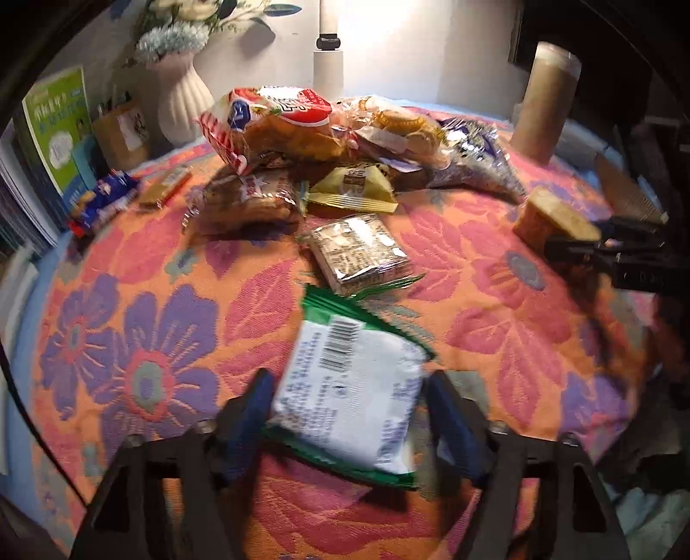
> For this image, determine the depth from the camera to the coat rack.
I can't tell, because I don't see any coat rack.
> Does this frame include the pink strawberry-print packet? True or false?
False.
